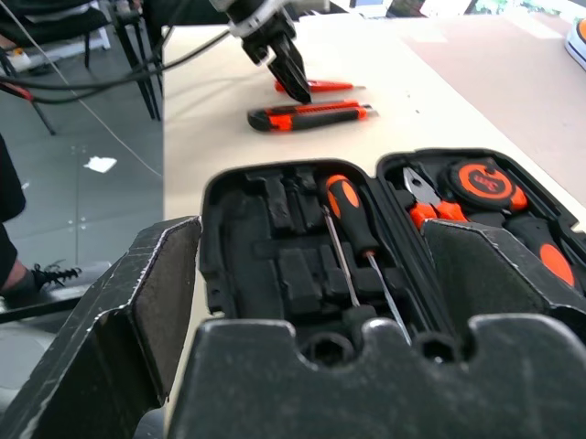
Q1. please estimate depth for point (x=454, y=144)
No need to be exact. Write numbers in words.
A1. forty-two centimetres

Q2. What's the 3D distance the black-orange-handled screwdriver near (x=352, y=215) to point (x=283, y=210)? No need to be exact. Write numbers in words.
A2. six centimetres

Q3. Does the black-orange-handled screwdriver near (x=352, y=215) sit beyond the 20 centimetres mark from the camera? (Y/N)
A3. Y

Q4. How far is point (x=518, y=190) from me, looking through this camera? No need to be exact. Write numbers in words.
A4. thirty centimetres

Q5. What is the direct line distance between point (x=454, y=144) and point (x=518, y=190)? No need to be exact. Write numbers in words.
A5. thirteen centimetres

